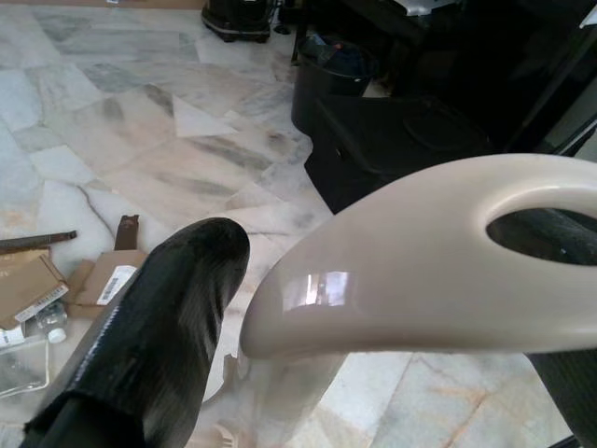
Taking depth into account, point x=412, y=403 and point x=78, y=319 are 703 millimetres apart.
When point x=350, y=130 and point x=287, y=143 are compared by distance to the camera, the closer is point x=350, y=130.
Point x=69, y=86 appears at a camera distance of 1229 millimetres.
